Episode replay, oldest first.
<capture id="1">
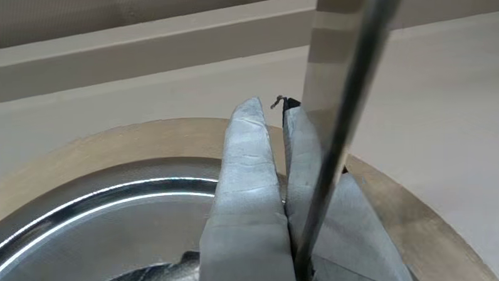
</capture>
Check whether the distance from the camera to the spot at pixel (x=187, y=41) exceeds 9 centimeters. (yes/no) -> Yes
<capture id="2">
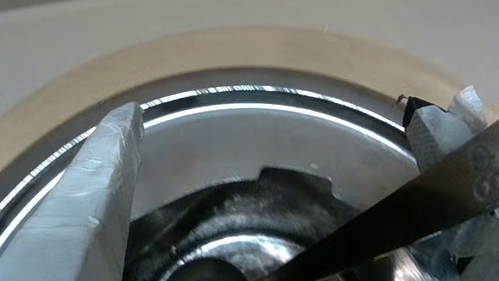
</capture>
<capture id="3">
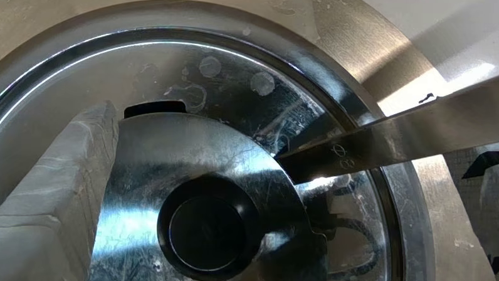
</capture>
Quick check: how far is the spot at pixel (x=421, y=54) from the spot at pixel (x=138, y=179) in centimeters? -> 13.1 centimeters
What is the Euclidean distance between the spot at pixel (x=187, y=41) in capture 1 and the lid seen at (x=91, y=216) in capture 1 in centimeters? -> 10.5 centimeters
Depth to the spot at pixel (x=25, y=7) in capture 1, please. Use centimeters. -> 21.7 centimeters
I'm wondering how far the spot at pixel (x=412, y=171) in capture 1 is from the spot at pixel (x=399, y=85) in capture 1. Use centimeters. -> 5.5 centimeters
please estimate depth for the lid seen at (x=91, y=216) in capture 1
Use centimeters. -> 18.8 centimeters
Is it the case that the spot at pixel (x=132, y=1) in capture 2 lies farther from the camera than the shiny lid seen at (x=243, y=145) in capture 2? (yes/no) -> Yes
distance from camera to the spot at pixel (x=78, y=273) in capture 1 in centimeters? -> 17.7 centimeters
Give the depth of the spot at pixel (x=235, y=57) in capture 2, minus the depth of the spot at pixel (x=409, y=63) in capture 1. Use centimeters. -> -5.8 centimeters
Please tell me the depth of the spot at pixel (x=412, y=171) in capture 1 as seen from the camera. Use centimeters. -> 20.4 centimeters
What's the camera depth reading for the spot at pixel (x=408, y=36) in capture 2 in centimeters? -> 19.6 centimeters
